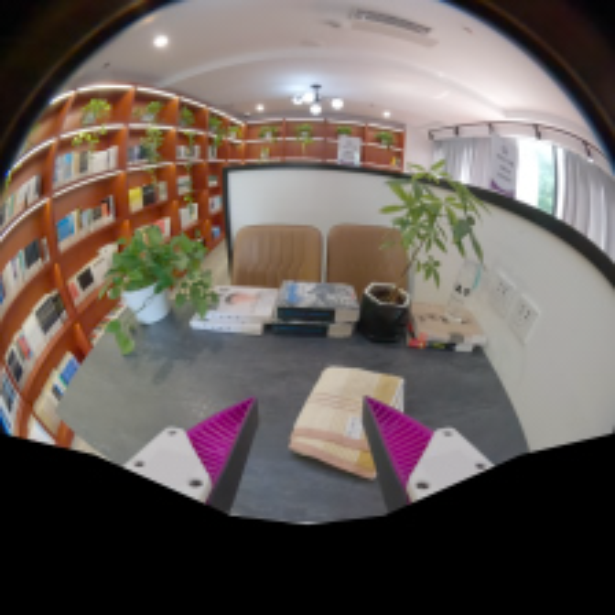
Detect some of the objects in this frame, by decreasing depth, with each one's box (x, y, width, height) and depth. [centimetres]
green potted plant: [297, 124, 16, 30]; 376.3 cm
green potted plant: [376, 132, 19, 16]; 365.6 cm
book: [129, 187, 14, 24]; 157.7 cm
brown chair: [327, 225, 79, 72]; 111.9 cm
brown chair: [231, 225, 90, 63]; 108.3 cm
book: [206, 286, 71, 38]; 65.4 cm
book: [189, 313, 75, 22]; 62.3 cm
book: [272, 321, 82, 17]; 61.0 cm
book: [409, 302, 77, 44]; 60.6 cm
white plant pot: [121, 286, 49, 38]; 60.6 cm
book: [275, 280, 85, 44]; 60.3 cm
black plant pot: [357, 283, 52, 60]; 57.3 cm
green potted plant: [99, 225, 118, 129]; 52.6 cm
white wall socket: [489, 272, 27, 46]; 49.5 cm
beige folded towel: [288, 368, 116, 110]; 36.9 cm

